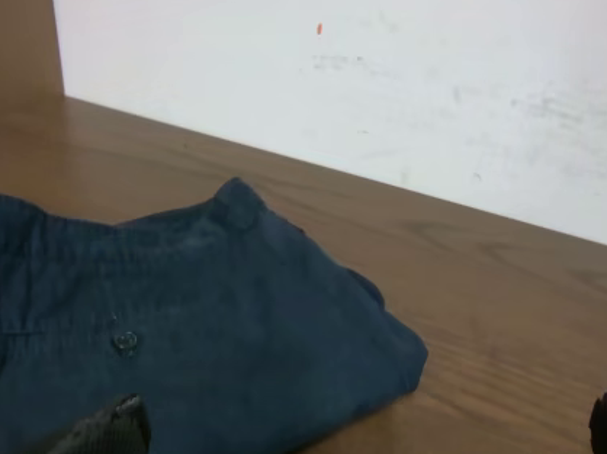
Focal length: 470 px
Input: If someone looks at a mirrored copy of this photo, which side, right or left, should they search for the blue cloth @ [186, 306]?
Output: right
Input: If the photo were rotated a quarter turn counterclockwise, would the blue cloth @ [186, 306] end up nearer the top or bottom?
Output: bottom
